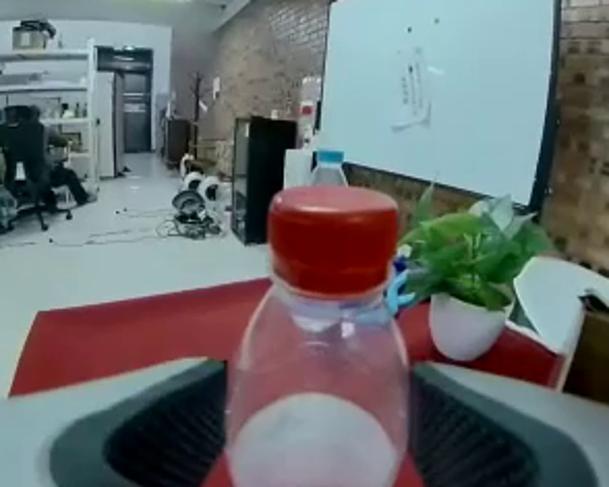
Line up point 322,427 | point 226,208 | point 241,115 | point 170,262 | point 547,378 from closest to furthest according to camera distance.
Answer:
point 322,427, point 547,378, point 170,262, point 226,208, point 241,115

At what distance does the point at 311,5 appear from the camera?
211.6 centimetres

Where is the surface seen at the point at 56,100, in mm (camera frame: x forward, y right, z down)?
(3112, -3139, -1710)

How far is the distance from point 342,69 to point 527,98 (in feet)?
3.197

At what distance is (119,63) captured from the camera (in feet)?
13.625

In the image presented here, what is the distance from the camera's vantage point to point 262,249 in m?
2.678

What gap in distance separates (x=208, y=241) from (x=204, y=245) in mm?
86

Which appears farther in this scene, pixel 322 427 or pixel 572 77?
pixel 572 77

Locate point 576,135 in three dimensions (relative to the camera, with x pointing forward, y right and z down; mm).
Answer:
(881, 1005, -374)

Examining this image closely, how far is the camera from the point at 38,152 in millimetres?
2284

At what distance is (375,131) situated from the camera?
135.5cm

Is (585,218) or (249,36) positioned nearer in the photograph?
(585,218)

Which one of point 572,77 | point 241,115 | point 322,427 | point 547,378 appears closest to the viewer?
point 322,427

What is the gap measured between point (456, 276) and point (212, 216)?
9.602 ft

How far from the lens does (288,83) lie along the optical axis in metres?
2.553

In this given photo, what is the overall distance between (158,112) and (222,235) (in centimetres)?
324.8

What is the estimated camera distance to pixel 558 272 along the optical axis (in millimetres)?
814

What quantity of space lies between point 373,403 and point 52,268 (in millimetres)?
2599

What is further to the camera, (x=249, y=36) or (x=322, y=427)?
(x=249, y=36)

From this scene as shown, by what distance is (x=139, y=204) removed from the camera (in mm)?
3447

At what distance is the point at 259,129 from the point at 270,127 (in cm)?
9.0

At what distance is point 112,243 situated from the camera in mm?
2434

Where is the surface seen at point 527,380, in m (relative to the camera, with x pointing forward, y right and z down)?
(0.327, 0.272, 0.176)
